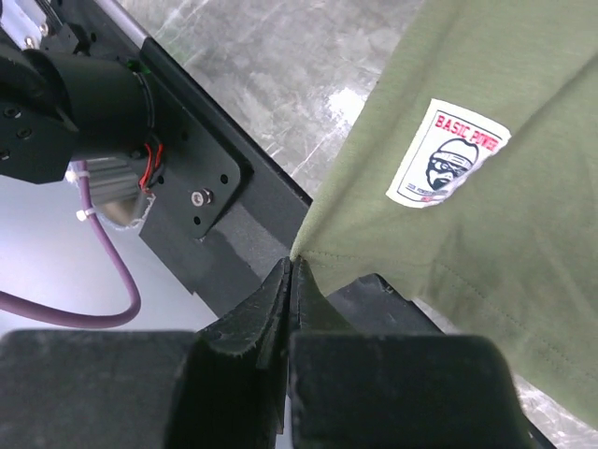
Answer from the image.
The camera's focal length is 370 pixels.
How far from the camera would you say point (267,349) is, in centimeters? Digits only. 4.0
Point (536,163) vs point (167,205): is the first one farther from the camera? No.
From where this photo was taken, how far away is point (157,295), in centimeters? Digits only. 30.4
